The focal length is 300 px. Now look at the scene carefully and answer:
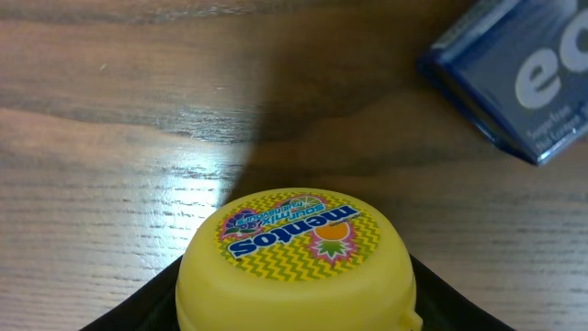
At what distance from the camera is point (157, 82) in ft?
0.304

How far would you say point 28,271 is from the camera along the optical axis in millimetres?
120

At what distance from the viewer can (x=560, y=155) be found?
0.092 meters

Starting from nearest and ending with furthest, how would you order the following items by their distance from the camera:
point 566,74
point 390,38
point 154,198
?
point 566,74 → point 390,38 → point 154,198

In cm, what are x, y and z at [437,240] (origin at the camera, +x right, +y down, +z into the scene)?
(5.1, 2.7, 10.4)

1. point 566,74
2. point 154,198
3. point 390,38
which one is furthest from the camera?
point 154,198

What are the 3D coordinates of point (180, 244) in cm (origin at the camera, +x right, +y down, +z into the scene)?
(-4.1, 3.0, 11.1)

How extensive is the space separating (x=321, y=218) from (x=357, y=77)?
43mm

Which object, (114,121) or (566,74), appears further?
(114,121)

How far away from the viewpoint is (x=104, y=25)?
8.8 cm

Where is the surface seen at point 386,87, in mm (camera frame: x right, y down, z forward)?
(28, -23, 89)

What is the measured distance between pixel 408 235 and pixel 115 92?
109 millimetres

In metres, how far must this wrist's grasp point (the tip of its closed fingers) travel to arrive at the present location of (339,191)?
0.031

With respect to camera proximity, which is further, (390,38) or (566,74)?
(390,38)

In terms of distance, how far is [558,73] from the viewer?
64mm

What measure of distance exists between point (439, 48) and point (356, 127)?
0.105 feet

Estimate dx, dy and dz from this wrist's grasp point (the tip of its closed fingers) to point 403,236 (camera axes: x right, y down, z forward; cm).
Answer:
(4.0, -0.9, 1.0)

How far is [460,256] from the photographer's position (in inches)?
4.13

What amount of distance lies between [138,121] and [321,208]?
6.6 cm

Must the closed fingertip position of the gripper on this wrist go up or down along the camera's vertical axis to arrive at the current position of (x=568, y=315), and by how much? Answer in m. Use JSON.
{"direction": "down", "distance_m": 0.021}

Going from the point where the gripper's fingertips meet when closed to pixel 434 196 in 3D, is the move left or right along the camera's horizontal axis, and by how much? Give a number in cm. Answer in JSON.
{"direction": "right", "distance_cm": 4.8}

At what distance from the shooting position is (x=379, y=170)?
0.318 feet

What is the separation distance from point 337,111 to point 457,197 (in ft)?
0.162

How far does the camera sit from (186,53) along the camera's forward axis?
0.089 meters

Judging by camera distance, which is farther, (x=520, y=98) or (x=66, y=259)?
(x=66, y=259)

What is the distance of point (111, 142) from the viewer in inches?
3.94

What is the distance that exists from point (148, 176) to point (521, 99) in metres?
0.109
